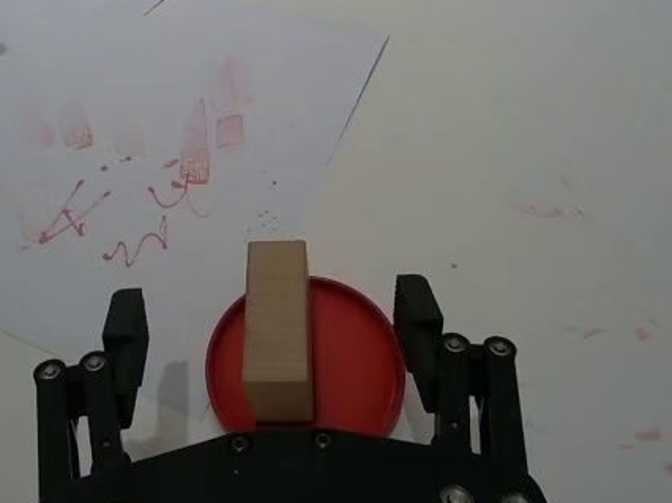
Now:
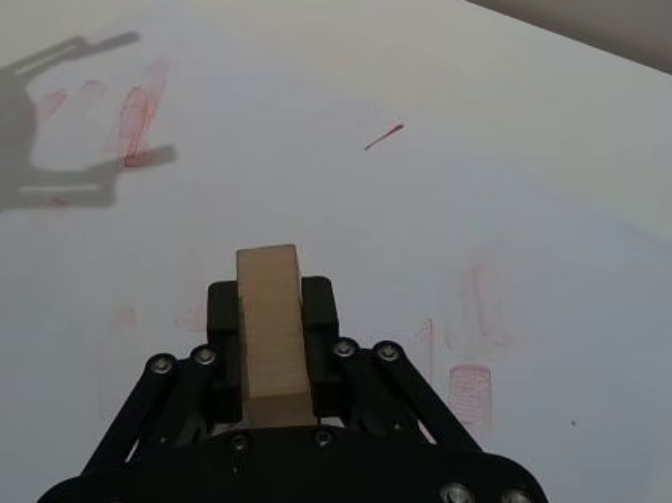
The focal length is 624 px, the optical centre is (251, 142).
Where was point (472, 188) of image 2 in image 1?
[220, 20]
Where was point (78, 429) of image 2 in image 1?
out of view
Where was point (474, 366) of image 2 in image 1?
[231, 116]
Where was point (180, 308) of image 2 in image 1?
[29, 135]
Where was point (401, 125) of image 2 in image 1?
out of view
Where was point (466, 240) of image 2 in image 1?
[219, 51]
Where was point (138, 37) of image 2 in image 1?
out of view
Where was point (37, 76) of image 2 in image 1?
out of view
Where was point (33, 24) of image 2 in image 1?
out of view
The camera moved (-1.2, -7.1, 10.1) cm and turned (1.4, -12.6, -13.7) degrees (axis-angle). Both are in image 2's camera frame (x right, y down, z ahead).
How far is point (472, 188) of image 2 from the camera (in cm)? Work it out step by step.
In image 1: (220, 20)
Lens distortion: small
With the camera's turn undone = (220, 20) rotated by (-1.4, 12.6, 13.7) degrees = (385, 46)
Parallax in y = 46 - 188 = -142 px
Pixels from centre = 46 - 142 = -96 px
Depth = (focal length * move down - pixels from centre * move ahead) / parallax = (624 * (-7.1) - (-96) * 10.1) / (-142) = (-4430.4 - (-969.6)) / (-142) = -3460.8 / (-142) = 24.4 cm
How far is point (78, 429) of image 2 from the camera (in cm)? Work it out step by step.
In image 1: out of view, so can't triangulate
Depth: about 18.8 cm
